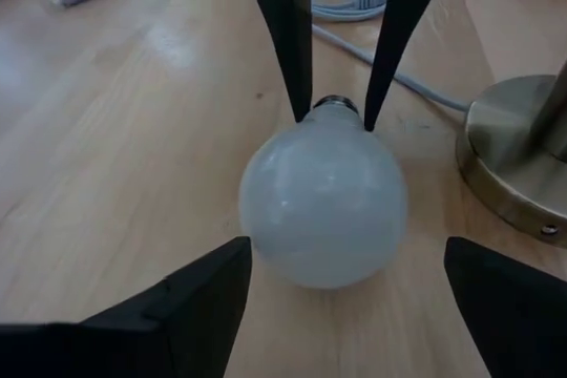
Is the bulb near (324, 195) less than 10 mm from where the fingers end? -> no
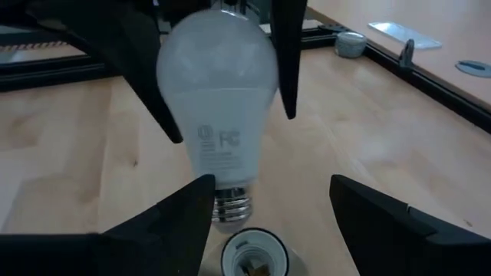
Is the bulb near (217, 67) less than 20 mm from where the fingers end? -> no
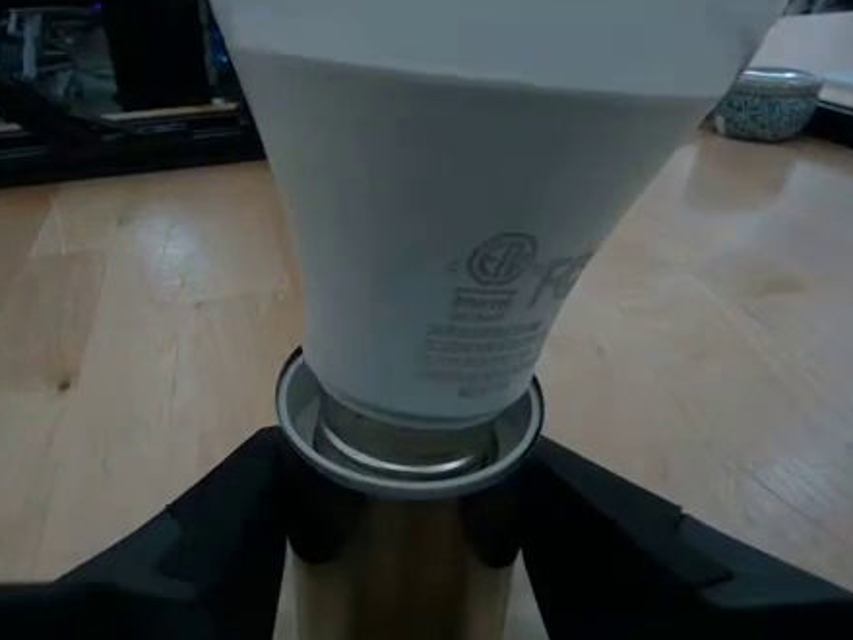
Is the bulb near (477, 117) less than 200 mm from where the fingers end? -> yes
